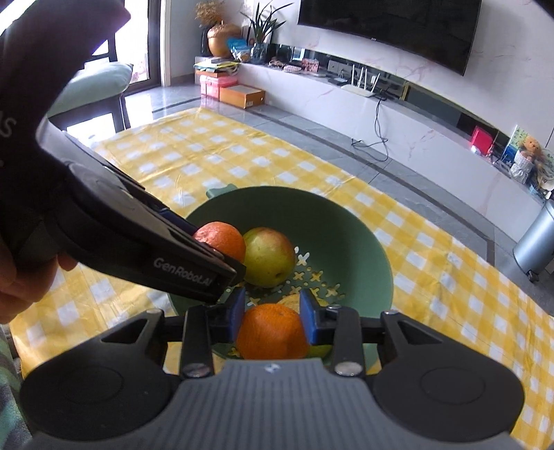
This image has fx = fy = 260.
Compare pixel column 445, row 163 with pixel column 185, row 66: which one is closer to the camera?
Of pixel column 445, row 163 and pixel column 185, row 66, the shallower in depth is pixel column 445, row 163.
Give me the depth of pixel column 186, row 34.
Looking through the camera, pixel column 186, row 34 is about 1.92 m away.
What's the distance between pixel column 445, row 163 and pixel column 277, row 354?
Going straight from pixel column 445, row 163 to pixel column 277, row 354 covers 1.57 m.
